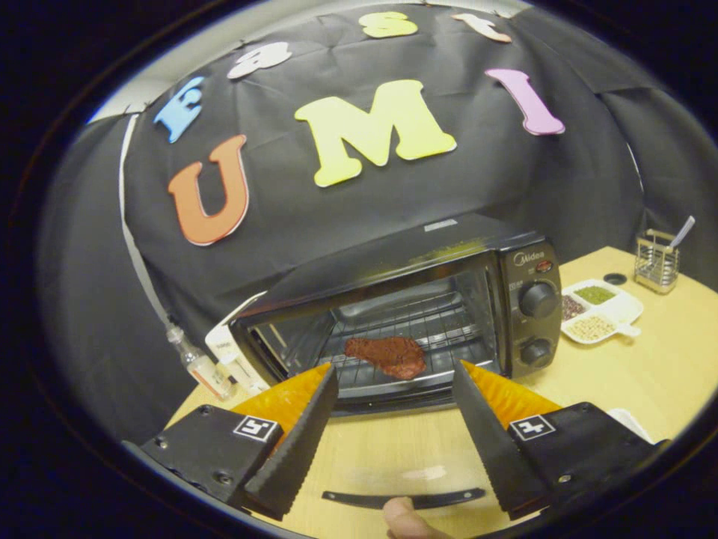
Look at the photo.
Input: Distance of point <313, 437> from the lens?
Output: 8.3 cm
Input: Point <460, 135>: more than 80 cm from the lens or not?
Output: nope
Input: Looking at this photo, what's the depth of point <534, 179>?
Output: 46.2 cm
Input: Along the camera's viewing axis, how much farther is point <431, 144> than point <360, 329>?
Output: 7.7 cm
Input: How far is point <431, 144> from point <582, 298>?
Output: 51.1 cm
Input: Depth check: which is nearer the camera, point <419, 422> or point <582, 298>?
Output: point <419, 422>
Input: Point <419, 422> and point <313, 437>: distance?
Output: 20.5 cm
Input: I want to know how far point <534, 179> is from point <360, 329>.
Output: 60.0 cm
